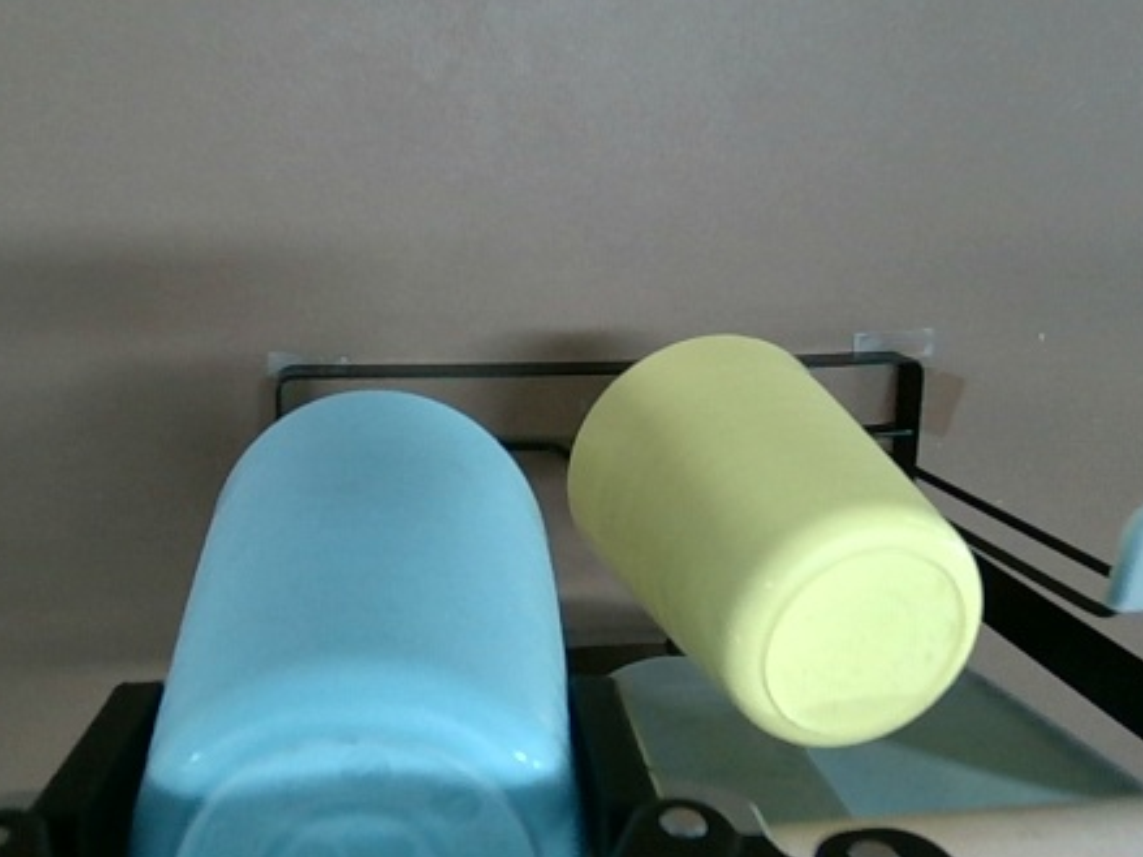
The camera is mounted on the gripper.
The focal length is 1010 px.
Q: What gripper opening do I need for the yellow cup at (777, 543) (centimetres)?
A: 6.5 cm.
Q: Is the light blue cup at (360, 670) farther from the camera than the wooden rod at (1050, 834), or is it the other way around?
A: The wooden rod.
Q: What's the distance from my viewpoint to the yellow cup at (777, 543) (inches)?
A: 8.3 in.
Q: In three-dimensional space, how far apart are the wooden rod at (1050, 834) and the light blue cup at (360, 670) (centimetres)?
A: 16.6 cm.
